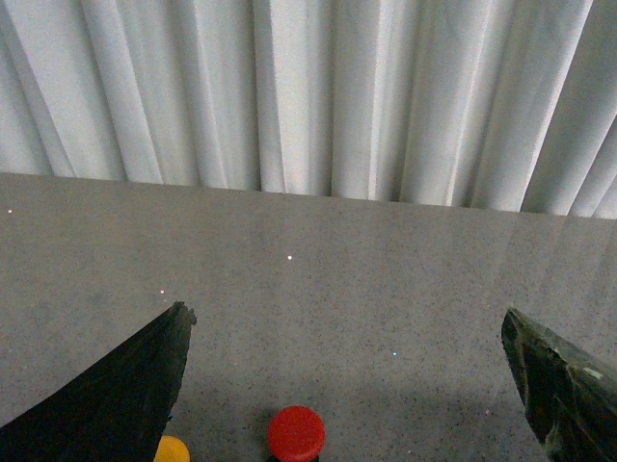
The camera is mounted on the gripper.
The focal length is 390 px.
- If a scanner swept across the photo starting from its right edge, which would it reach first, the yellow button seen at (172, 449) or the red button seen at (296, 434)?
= the red button
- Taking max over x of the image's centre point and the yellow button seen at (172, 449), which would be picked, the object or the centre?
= the centre
